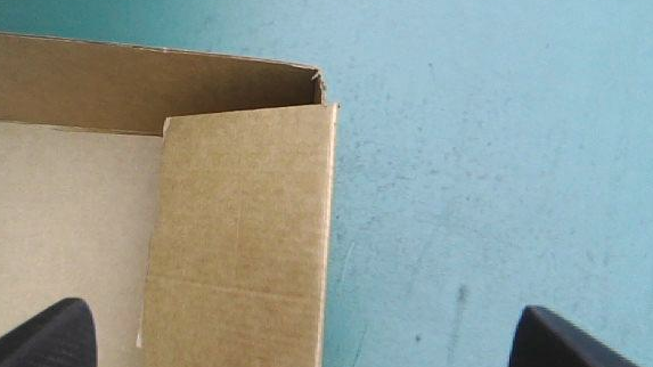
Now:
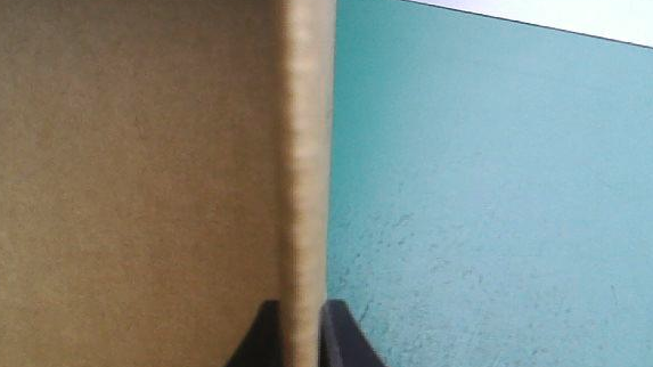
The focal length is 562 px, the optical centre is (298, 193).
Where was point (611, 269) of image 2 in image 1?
[426, 42]
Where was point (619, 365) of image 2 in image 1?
[437, 140]
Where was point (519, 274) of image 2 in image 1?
[335, 64]
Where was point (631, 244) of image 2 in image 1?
[446, 11]
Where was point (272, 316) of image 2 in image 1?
on the gripper
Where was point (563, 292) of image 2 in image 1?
[381, 76]
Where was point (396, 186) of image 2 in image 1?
out of view
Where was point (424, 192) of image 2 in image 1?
out of view
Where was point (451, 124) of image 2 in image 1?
out of view
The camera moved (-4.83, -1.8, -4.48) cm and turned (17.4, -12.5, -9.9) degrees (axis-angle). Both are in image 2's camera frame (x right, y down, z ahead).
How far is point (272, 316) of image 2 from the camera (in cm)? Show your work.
Same point in image 1: it moves with the camera, so can't triangulate
Estimated depth ≈ 11.0 cm
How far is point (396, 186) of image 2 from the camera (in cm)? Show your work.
Same point in image 1: out of view, so can't triangulate
Estimated depth ≈ 43.9 cm
